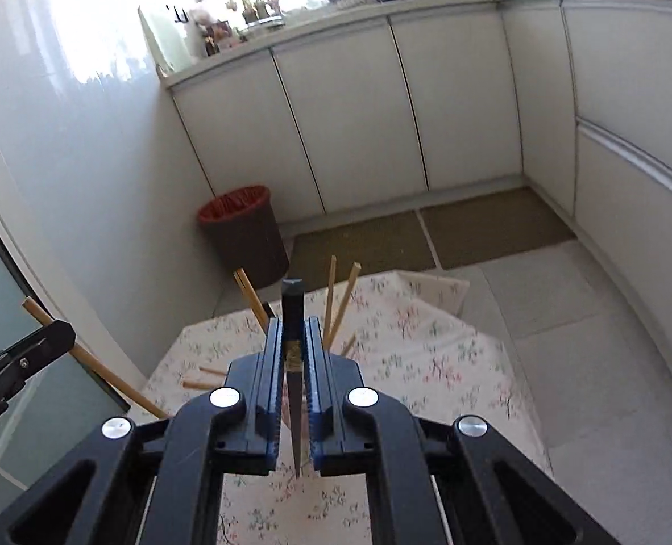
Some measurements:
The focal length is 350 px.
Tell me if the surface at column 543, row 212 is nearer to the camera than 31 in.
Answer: no
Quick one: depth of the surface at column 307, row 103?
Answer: 107 cm
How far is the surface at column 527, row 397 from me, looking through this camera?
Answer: 64 cm
